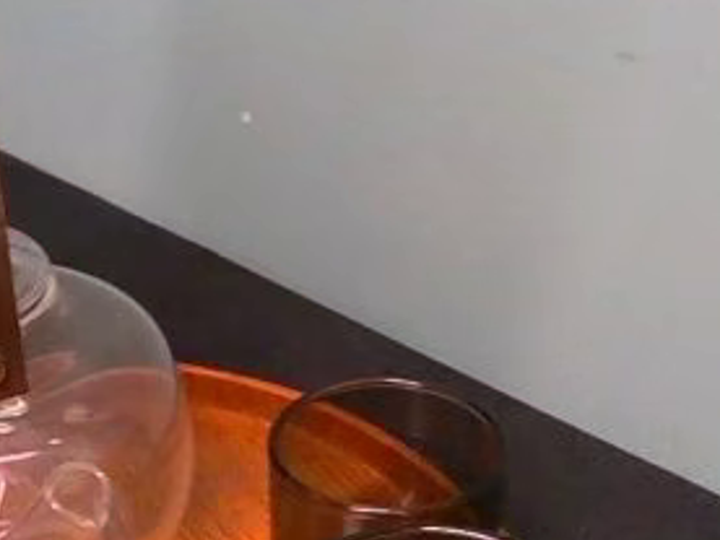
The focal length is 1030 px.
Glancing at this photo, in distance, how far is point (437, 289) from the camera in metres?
0.46

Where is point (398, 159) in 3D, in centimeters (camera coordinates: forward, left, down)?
(46.2, -1.7, -4.8)

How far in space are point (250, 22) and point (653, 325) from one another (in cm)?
24.9

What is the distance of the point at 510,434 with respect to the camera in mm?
408

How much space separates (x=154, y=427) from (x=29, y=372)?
0.04m

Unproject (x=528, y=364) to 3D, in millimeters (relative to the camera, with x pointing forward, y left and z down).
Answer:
(435, -72, 41)

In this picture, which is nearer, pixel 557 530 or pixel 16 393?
pixel 16 393

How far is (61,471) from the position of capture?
259 millimetres

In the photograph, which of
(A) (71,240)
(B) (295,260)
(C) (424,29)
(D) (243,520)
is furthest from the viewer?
(A) (71,240)

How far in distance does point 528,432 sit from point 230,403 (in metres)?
0.12

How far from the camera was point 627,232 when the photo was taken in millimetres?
384

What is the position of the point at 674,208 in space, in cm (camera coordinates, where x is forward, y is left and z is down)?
(36.7, -11.2, -2.1)

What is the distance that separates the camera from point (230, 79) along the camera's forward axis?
53.3 cm

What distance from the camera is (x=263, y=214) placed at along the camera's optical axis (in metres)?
0.54

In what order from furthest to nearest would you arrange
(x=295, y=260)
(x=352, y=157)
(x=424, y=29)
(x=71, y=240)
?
(x=71, y=240)
(x=295, y=260)
(x=352, y=157)
(x=424, y=29)

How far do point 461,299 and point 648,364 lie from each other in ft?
0.31

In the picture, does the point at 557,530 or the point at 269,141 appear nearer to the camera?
the point at 557,530

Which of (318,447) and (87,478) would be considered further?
(318,447)

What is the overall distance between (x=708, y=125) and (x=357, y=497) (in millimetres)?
173

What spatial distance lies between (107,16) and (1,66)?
0.15 m

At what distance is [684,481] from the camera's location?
0.38 meters

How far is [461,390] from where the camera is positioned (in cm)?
44.3

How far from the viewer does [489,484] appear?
271 millimetres
